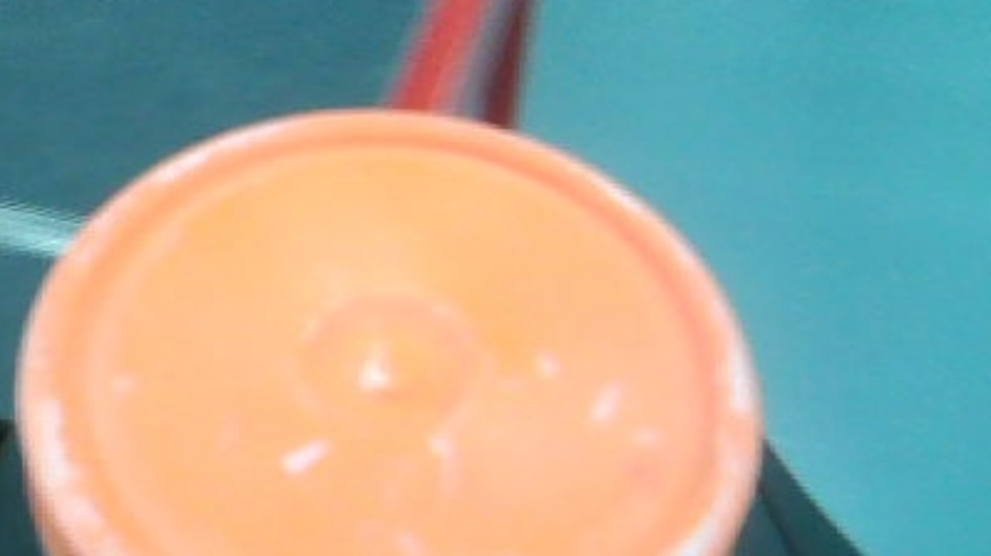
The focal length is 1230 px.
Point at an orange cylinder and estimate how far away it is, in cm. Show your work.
Pixel: (386, 400)
Edges: (23, 452), (758, 452)
Size in the image = 758 - 23 = 735 px
True size: about 4.9 cm
Distance from the camera = focal length * true size / size in the image = 1230 * 4.9 / 735 = 8.2 cm
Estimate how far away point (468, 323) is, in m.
0.090
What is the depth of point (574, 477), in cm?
8.1
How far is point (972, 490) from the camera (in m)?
1.854
